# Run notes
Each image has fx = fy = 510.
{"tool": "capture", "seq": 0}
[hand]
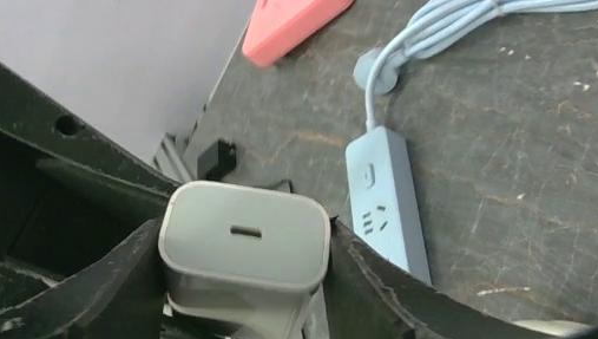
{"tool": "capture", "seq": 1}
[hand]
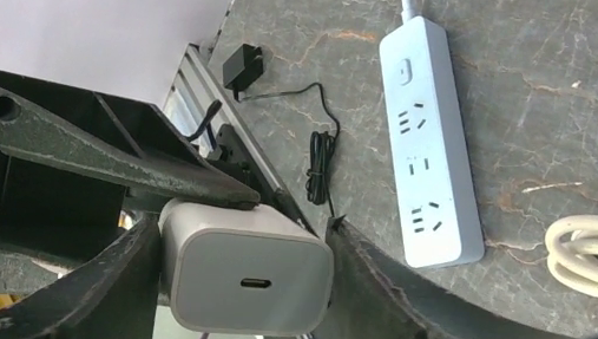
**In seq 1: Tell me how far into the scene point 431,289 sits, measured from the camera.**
95 mm

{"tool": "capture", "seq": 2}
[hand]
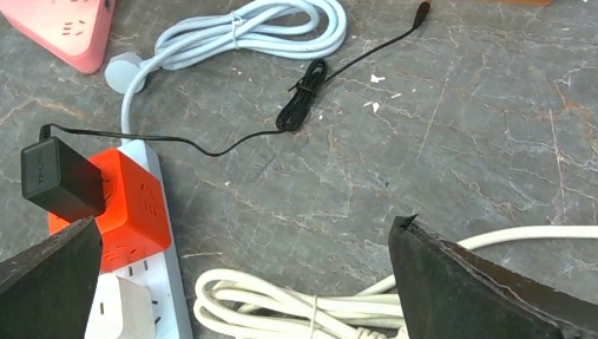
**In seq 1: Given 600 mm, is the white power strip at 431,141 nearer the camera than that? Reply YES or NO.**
YES

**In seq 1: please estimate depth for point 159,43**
749 mm

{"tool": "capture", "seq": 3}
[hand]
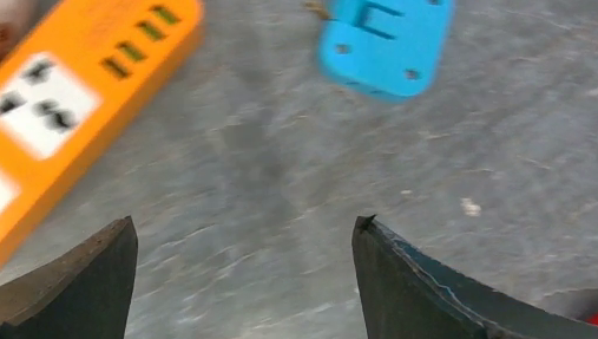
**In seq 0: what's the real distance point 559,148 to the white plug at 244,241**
260 mm

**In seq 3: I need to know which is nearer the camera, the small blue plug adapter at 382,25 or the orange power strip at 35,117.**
the orange power strip

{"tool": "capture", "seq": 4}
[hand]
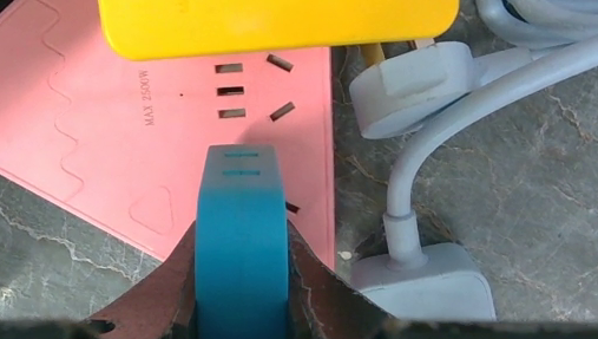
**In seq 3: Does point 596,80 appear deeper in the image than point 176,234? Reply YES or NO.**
YES

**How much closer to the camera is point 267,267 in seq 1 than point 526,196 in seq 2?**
212 mm

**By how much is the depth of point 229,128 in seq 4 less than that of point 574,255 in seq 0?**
154 mm

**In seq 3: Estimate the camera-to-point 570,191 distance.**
281 mm

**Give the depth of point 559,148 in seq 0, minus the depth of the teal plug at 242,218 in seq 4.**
228 mm

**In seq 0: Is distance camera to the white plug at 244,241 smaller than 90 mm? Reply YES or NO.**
NO

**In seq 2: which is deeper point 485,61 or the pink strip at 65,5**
the pink strip at 65,5

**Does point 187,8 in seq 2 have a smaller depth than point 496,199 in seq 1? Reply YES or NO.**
NO

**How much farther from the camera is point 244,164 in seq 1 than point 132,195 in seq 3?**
328 mm

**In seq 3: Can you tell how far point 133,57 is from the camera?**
210 mm

